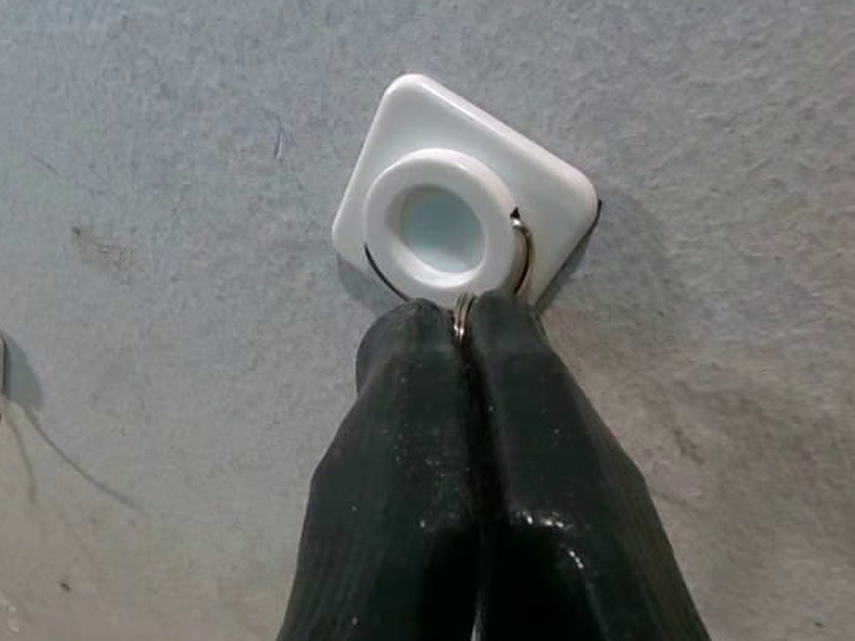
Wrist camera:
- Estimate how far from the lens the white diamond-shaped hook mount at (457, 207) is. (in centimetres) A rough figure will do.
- 11 cm
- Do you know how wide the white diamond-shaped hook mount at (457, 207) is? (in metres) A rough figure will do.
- 0.04 m
